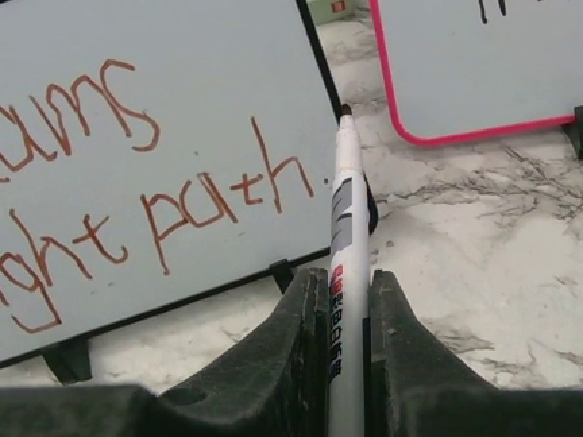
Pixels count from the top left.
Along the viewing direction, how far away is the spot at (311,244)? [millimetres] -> 386 mm
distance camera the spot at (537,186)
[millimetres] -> 398 mm
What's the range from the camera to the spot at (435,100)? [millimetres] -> 406 mm
